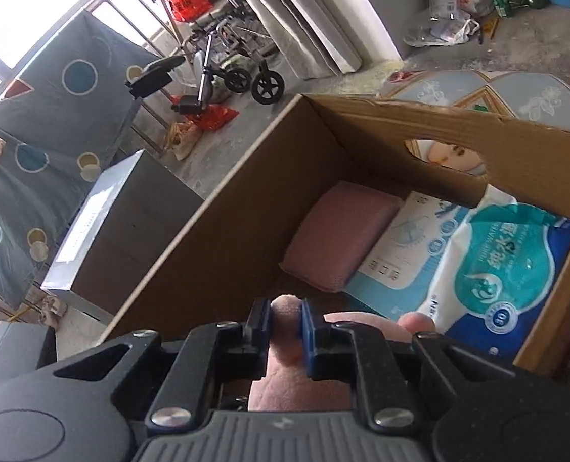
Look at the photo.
Q: Give the 3D distance separating point (517, 41) and point (127, 252). No need to be exact.
A: 1529 mm
Q: please estimate depth for point (127, 252)
No need to be exact.
A: 1162 mm
Q: Estimate depth: point (80, 287). No need to be exact.
A: 1029 mm
Q: How far does the camera sit from point (517, 41)? No need to be exact.
A: 1021 mm
Q: Is point (135, 275) or is point (396, 307) the farther one from the camera?
A: point (135, 275)
